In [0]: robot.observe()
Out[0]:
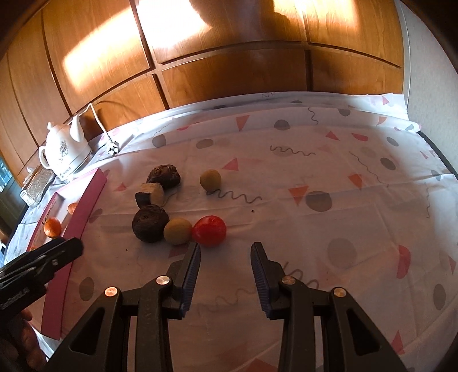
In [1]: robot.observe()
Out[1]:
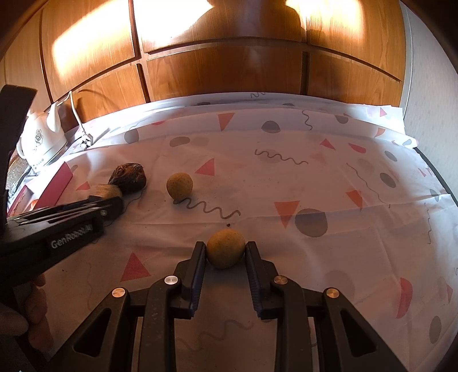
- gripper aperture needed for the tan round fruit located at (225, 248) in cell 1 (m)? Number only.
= 0.026
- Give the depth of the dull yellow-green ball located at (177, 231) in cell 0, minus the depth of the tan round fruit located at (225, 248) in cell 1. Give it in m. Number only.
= 0.048
